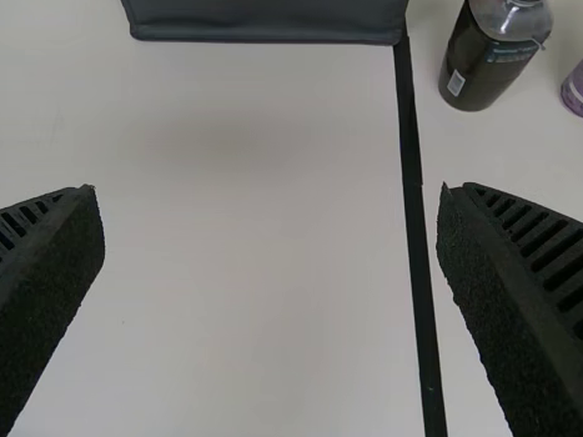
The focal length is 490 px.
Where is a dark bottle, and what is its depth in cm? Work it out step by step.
Position in the image: (498, 30)
Edges: (459, 14), (542, 46)
Size in the image = sqrt((542 - 459)^2 + (46 - 14)^2) = 89 px
Real size ≈ 7.4 cm
Depth = focal length * real size / size in the image = 490 * 7.4 / 89 = 40.7 cm
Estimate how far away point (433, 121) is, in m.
0.505
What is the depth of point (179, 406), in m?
0.391
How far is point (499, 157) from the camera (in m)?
0.488
